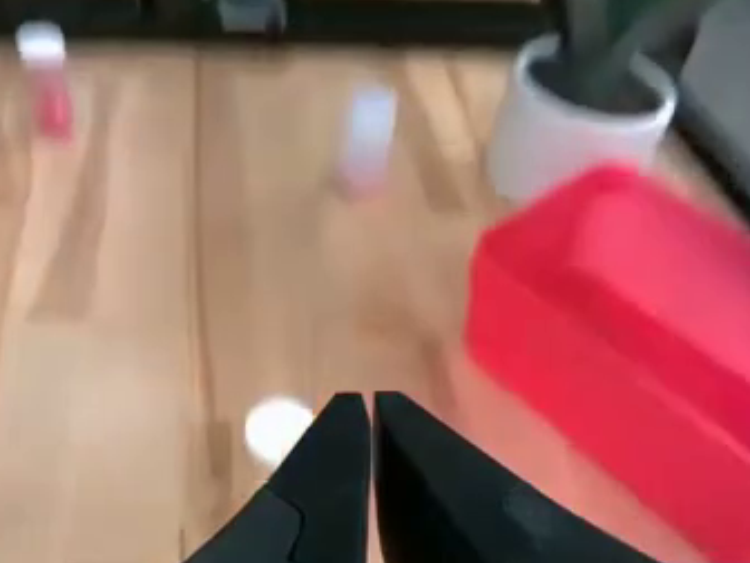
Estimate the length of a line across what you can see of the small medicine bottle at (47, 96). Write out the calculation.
Real size ≈ 6.9 cm
Edges: (37, 23), (53, 136)
Size in the image = √((53 - 37)² + (136 - 23)²) = 114 px
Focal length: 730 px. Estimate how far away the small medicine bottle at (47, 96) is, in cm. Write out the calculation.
Distance = focal length × real size / size in the image = 730 × 6.9 / 114 = 44.2 cm
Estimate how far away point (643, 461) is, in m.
0.308
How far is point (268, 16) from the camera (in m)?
0.570
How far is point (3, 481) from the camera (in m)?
0.304
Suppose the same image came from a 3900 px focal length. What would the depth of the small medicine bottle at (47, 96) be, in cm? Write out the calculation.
Distance = focal length × real size / size in the image = 3900 × 6.9 / 114 = 236.1 cm
